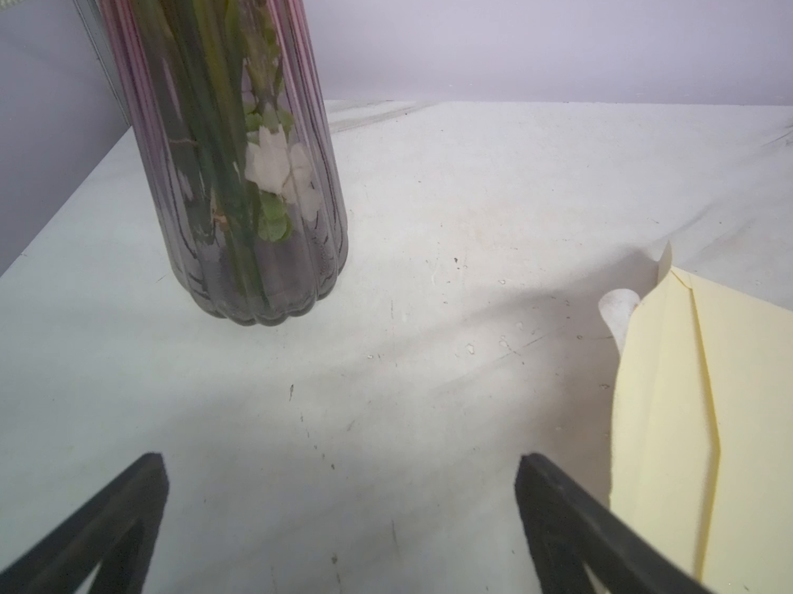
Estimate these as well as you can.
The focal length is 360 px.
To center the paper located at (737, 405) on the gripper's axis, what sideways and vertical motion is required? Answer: 18.3 cm right / 3.9 cm down
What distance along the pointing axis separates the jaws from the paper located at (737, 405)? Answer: ~6.0 cm
